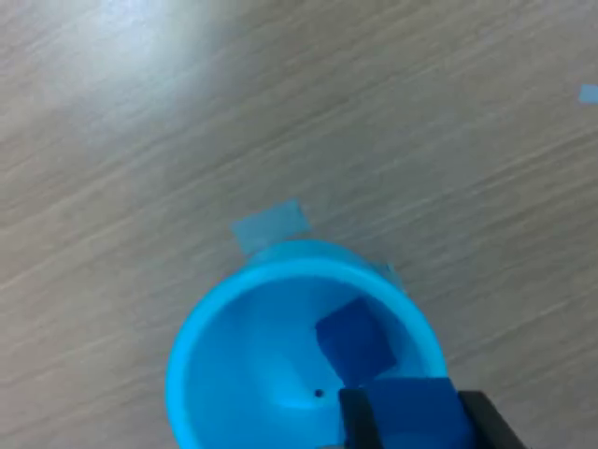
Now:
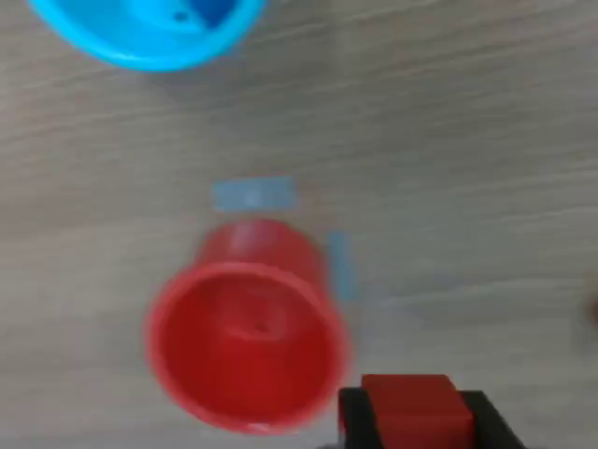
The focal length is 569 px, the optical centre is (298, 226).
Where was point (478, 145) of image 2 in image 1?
out of view
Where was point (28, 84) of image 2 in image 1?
out of view
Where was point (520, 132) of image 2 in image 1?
out of view
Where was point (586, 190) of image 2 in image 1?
out of view
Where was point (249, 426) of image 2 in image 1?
out of view
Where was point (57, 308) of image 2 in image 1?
out of view
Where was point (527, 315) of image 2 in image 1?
out of view
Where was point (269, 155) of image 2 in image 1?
out of view
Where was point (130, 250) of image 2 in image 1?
out of view
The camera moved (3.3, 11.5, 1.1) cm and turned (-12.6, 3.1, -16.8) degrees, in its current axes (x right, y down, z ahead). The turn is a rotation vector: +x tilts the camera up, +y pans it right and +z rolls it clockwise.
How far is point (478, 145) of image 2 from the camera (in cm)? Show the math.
In image 1: out of view, so can't triangulate
Depth ≈ 29.9 cm
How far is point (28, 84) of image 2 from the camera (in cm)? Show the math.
In image 1: out of view, so can't triangulate
Depth ≈ 29.9 cm
